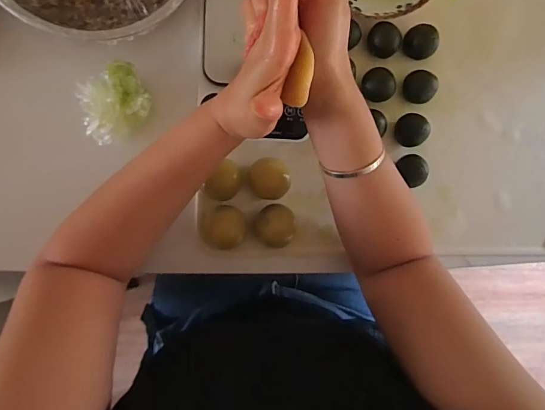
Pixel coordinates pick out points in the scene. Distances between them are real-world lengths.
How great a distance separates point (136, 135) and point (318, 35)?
24.7 centimetres

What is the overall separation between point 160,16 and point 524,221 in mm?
501

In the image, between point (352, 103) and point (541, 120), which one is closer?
point (352, 103)

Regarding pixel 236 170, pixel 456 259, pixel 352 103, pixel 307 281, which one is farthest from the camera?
pixel 307 281

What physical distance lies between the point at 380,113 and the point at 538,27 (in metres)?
0.26

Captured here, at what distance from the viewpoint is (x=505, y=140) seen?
494mm

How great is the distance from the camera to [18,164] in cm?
47.0

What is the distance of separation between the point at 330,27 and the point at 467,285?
46.35 inches

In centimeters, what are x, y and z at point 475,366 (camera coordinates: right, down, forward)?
(14.7, 11.7, 27.9)

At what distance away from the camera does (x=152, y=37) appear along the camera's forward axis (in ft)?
1.45

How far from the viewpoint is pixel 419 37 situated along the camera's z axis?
1.463 ft

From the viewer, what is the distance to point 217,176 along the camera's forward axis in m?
0.41

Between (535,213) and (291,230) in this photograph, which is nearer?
(291,230)

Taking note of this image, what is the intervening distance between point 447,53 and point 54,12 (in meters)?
0.45

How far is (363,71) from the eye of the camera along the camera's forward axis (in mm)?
442

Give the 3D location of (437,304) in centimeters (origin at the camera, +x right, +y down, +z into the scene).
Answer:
(13.9, 8.4, 32.5)

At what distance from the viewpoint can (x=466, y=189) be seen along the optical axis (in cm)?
48.6

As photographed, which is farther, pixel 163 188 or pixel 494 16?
pixel 494 16

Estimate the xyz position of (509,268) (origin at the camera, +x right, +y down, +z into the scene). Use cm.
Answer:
(76.5, 20.5, 124.1)

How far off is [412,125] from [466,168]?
0.335 feet

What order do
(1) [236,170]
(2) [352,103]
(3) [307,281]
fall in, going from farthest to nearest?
1. (3) [307,281]
2. (1) [236,170]
3. (2) [352,103]

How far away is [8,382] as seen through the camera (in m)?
0.25

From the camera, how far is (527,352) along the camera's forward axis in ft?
4.08
